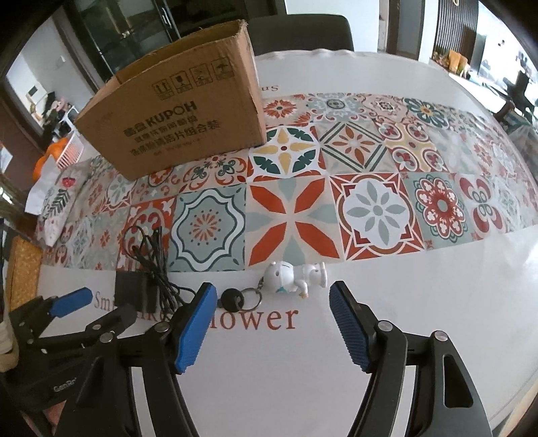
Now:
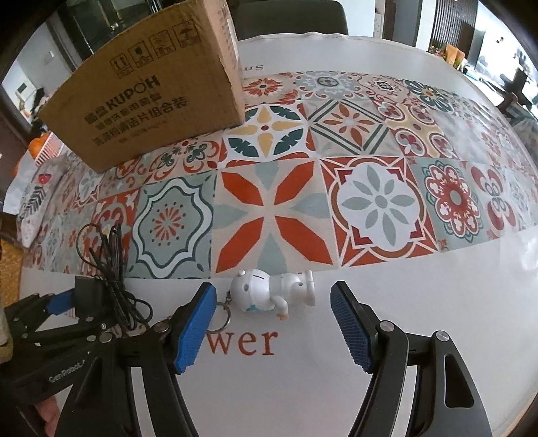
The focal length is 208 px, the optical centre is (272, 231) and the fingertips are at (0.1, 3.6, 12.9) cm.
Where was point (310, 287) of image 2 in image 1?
[323, 274]
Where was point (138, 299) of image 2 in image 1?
[182, 287]
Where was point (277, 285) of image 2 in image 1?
[299, 272]
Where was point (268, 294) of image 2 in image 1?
[293, 278]
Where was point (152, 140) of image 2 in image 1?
[185, 154]
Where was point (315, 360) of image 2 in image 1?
[329, 332]
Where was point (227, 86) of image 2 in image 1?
[254, 114]
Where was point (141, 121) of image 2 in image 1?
[177, 138]
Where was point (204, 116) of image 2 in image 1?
[233, 137]
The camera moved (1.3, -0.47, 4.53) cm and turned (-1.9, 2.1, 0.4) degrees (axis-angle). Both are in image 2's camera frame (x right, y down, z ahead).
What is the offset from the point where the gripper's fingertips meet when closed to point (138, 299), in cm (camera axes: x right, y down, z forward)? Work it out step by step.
Match in image 1: (182, 287)
Lens distortion: too large to triangulate
Estimated depth ≈ 13.7 cm
Right of the camera ≈ -10.9 cm
Down from the camera ≈ 5.6 cm
From the fingertips = (right, down, depth) - fingertips = (-10.9, 5.6, 13.7) - (0.1, 3.6, 12.9) = (-11.0, 2.0, 0.8) cm
If I closed now, would that point be between the fingertips? no
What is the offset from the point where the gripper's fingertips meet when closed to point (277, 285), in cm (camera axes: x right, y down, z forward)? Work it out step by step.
Match in image 1: (299, 272)
Lens distortion: too large to triangulate
Estimated depth ≈ 11.5 cm
Right of the camera = (x - centre x) × depth / focal length = (277 - 272) × 11.5 / 208 = 0.3 cm
Down from the camera = (y - centre y) × depth / focal length = (285 - 231) × 11.5 / 208 = 3.0 cm
From the fingertips = (right, down, depth) - fingertips = (0.3, 3.0, 11.5) - (0.1, 3.6, 12.9) = (0.2, -0.6, -1.4) cm
If I closed now, would that point be between the fingertips? yes
